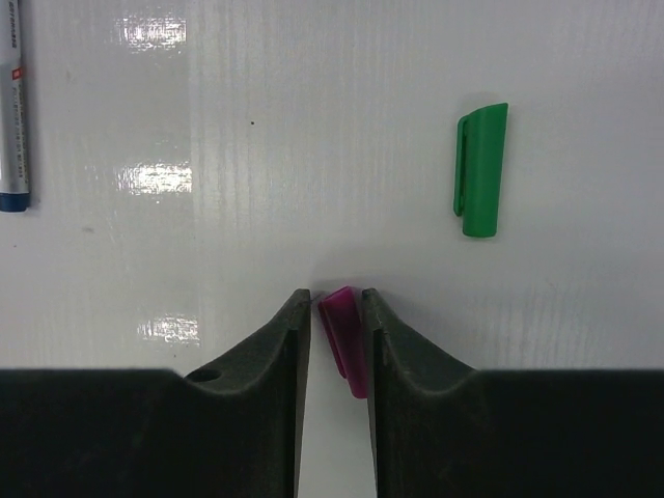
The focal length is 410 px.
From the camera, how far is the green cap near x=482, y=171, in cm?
12.8 centimeters.

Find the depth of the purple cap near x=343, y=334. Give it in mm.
148 millimeters.

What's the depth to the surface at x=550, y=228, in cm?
13.7 centimeters.

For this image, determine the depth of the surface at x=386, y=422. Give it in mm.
84 millimeters.

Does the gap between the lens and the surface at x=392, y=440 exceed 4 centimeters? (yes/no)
Yes.

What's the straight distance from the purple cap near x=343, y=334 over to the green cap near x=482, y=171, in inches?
2.9 inches.

